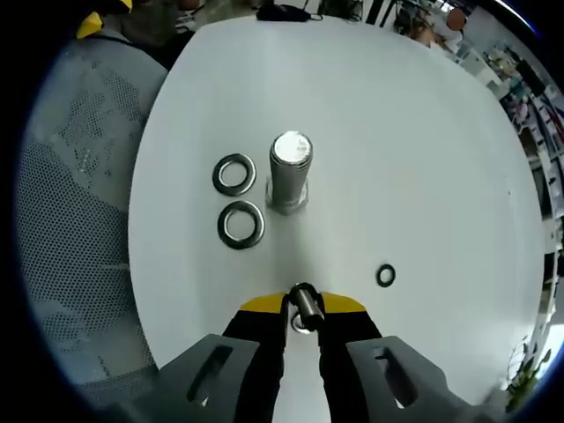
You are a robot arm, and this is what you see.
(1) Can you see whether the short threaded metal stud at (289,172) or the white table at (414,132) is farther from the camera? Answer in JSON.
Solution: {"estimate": "white table"}
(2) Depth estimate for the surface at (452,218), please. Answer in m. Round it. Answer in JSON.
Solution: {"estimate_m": 0.15}
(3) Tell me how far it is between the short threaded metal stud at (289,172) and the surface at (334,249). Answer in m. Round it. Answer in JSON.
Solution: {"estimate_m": 0.08}
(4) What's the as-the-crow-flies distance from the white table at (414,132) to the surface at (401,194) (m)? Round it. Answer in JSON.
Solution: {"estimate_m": 0.09}
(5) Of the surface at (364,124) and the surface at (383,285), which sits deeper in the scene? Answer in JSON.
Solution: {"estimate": "surface at (364,124)"}
